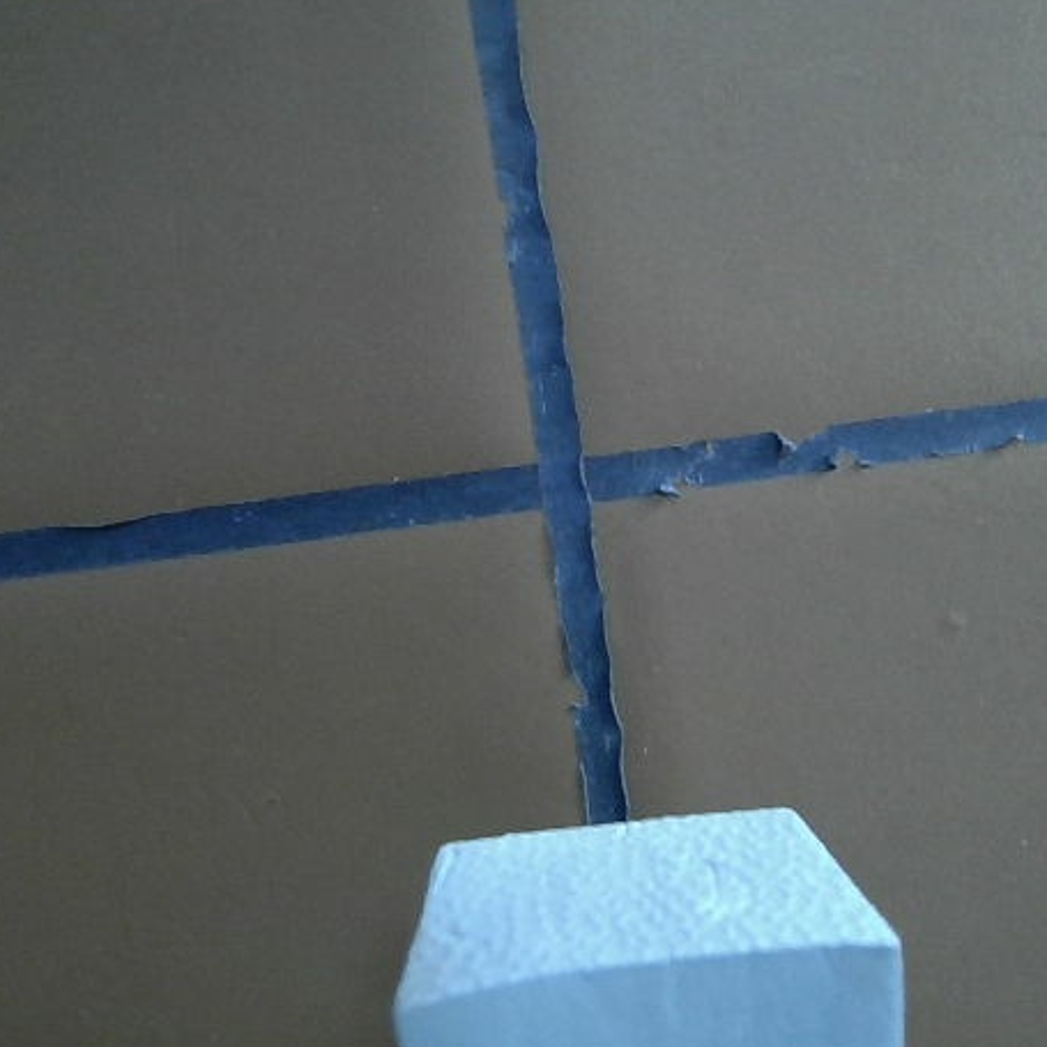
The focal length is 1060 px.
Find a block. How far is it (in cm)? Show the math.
Location: (698, 946)
Opposite edges: (413, 944), (898, 944)
Size in the image = 898 − 413 = 485 px
Real size ≈ 4.3 cm
Distance from the camera = focal length × real size ÷ size in the image = 1060 × 4.3 ÷ 485 = 9.4 cm
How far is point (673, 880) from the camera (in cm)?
10.4
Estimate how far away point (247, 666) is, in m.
0.222
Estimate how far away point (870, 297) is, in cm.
23.1
